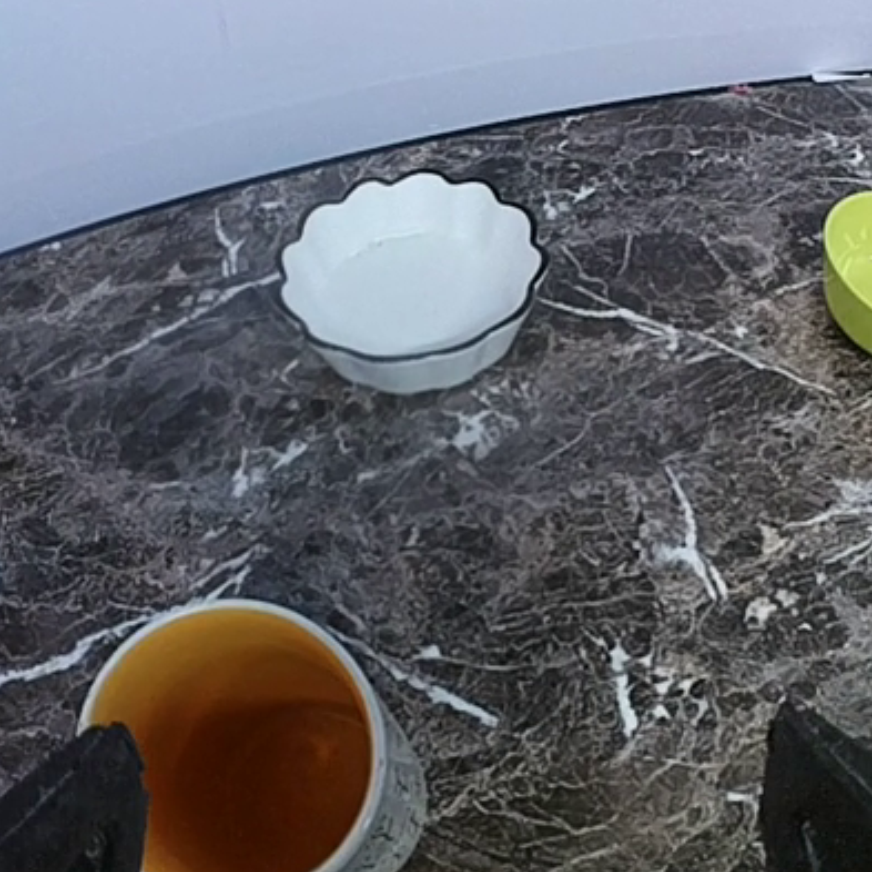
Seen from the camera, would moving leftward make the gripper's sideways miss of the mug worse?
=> No.
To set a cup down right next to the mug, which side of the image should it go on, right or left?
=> Left.
